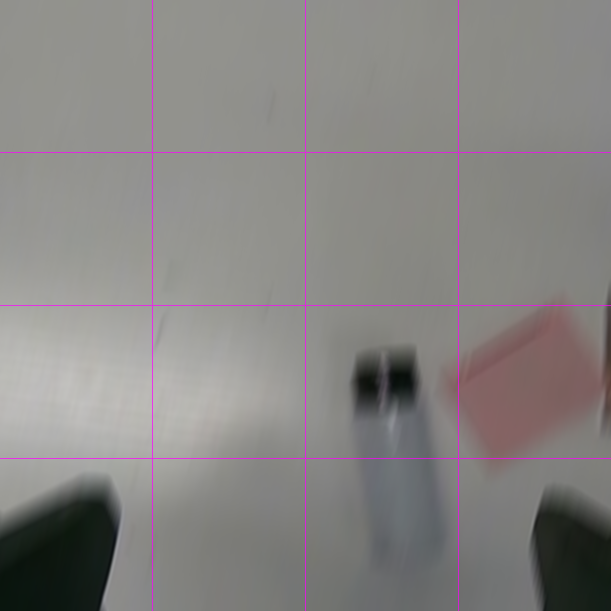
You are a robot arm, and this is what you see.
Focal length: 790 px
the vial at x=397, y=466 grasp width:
3.3 centimetres.
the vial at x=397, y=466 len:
8.9 centimetres.
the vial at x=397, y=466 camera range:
34.9 centimetres.
